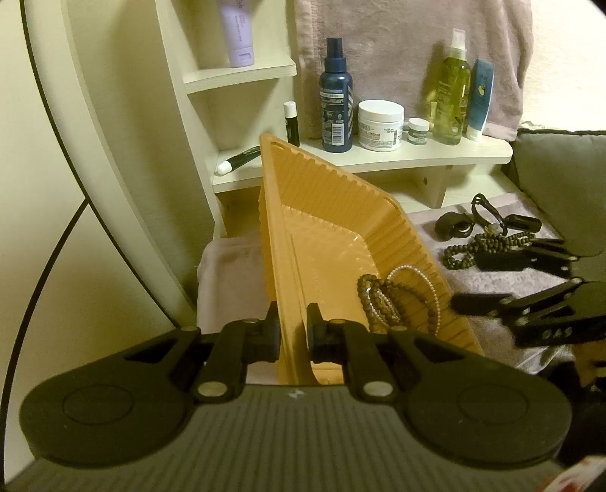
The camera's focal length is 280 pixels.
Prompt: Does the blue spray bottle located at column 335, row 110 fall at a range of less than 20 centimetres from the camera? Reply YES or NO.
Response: NO.

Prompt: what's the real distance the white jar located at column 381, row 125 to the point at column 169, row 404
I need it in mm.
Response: 370

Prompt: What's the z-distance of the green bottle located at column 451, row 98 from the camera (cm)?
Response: 33.1

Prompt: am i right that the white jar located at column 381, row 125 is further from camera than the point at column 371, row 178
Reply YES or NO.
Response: NO.

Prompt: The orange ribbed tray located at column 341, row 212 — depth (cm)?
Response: 35.4

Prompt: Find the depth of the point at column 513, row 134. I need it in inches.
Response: 16.1

